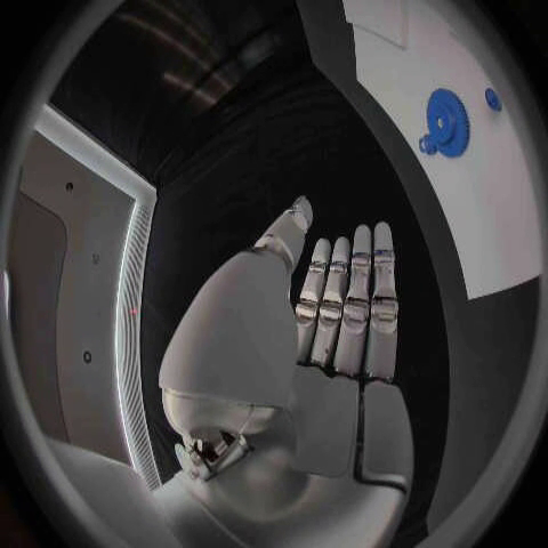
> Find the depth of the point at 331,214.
roughly 580 mm
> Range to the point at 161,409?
roughly 820 mm
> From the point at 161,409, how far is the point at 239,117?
roughly 1892 mm
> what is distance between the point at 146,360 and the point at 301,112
roughly 1854 mm
